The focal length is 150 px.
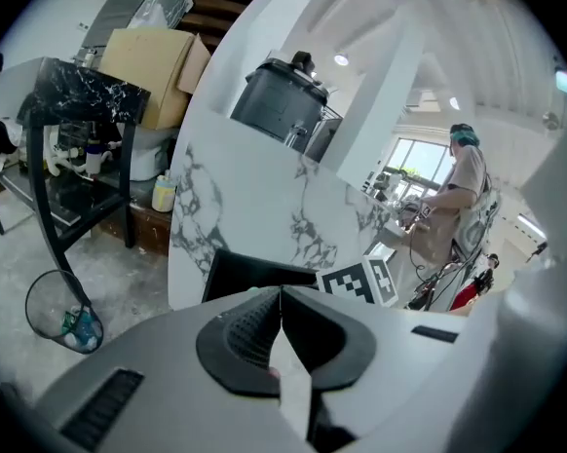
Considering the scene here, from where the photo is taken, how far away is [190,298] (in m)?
0.328

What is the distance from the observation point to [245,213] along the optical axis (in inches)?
9.53

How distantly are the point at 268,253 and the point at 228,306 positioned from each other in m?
0.222

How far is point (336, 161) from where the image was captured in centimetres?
74.8

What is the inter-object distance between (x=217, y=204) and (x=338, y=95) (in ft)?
21.817

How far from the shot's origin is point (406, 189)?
4765 millimetres

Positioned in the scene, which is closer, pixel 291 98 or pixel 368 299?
pixel 368 299

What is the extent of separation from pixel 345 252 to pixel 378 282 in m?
0.220

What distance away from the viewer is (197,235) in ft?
0.794

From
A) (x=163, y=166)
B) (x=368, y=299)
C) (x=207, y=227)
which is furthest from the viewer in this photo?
(x=163, y=166)

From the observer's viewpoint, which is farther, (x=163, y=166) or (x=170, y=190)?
(x=163, y=166)

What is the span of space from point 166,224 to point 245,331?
32.87 inches

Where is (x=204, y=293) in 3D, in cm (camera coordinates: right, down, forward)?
(-19.5, 16.9, 32.2)

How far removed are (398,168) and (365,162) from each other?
21.103 ft

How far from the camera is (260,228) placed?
0.264 m

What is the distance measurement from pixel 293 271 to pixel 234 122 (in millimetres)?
313

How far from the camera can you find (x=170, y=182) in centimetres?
62.2

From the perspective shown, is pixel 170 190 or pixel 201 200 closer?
pixel 201 200

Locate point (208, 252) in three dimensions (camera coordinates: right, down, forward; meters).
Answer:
(-0.145, 0.053, 0.267)

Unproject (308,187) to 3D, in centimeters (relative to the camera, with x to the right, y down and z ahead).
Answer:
(4.2, -6.6, 24.2)

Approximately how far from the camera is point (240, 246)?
0.275 meters

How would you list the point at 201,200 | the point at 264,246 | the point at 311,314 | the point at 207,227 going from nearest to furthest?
the point at 311,314 → the point at 201,200 → the point at 207,227 → the point at 264,246

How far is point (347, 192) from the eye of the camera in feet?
0.864
